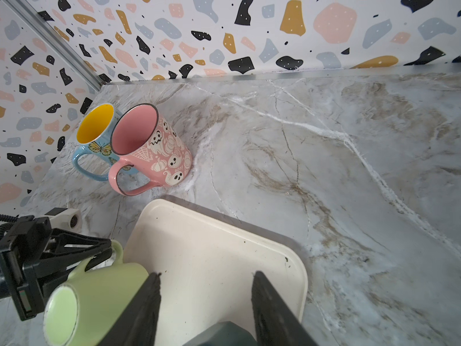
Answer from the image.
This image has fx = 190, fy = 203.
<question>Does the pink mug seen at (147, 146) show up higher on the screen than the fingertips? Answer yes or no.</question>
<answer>Yes.</answer>
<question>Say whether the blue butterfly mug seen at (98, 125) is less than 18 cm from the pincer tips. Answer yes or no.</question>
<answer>No.</answer>
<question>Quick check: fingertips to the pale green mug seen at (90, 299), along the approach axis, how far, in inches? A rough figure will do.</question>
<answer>3 in.</answer>
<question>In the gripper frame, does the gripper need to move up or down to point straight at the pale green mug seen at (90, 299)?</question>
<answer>Down.</answer>
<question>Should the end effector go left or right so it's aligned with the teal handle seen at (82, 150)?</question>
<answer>Left.</answer>
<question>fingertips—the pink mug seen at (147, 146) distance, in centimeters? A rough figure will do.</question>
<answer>21 cm.</answer>
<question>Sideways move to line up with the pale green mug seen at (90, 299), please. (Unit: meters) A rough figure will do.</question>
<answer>0.13 m left.</answer>
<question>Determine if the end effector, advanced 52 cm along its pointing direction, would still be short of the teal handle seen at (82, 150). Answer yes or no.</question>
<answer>No.</answer>
